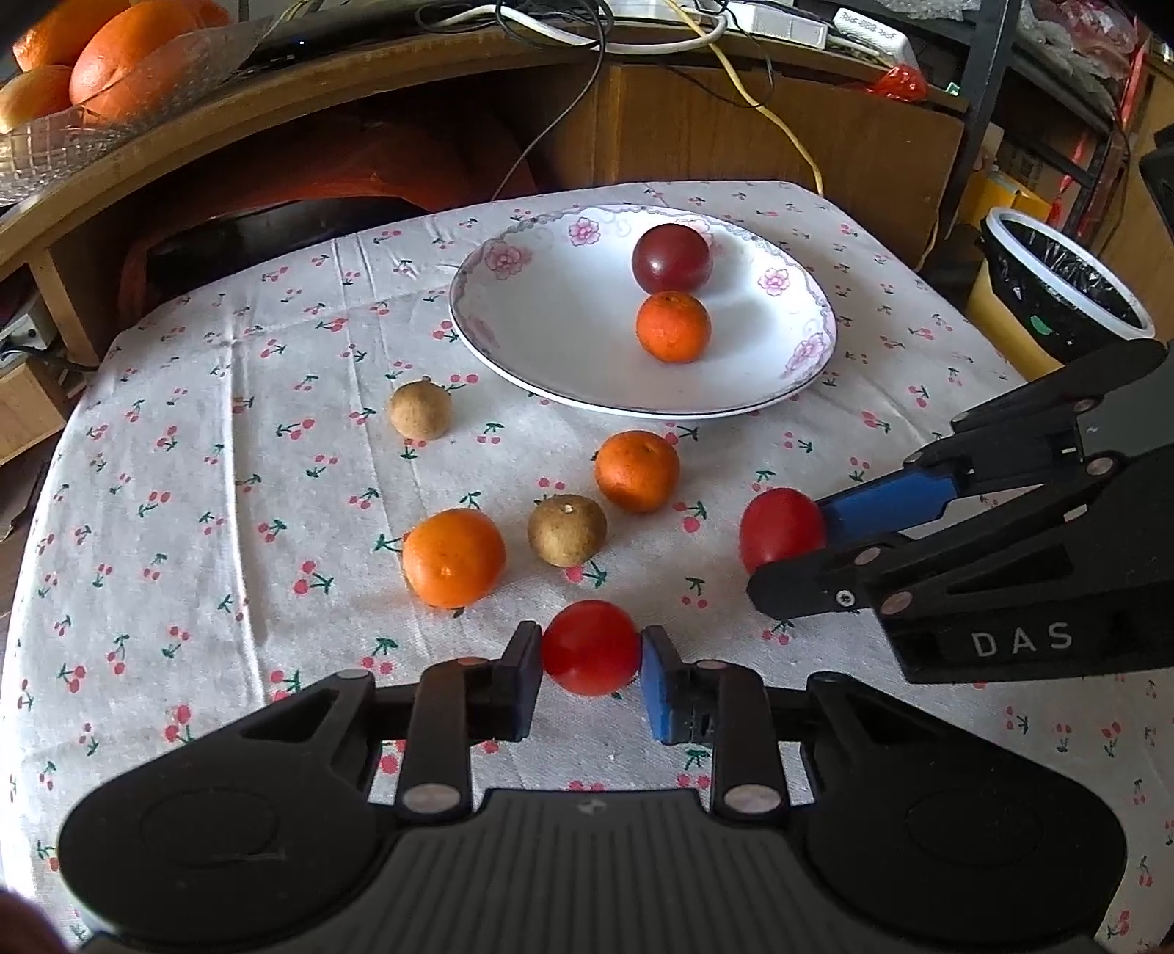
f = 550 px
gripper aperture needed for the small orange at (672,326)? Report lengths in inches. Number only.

1.3

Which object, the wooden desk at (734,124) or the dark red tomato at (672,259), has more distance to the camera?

wooden desk

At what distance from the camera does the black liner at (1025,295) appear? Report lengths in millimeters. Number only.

415

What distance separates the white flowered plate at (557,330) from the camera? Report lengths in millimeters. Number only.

256

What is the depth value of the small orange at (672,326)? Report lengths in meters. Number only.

0.225

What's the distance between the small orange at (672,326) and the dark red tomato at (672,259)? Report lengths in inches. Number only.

2.0

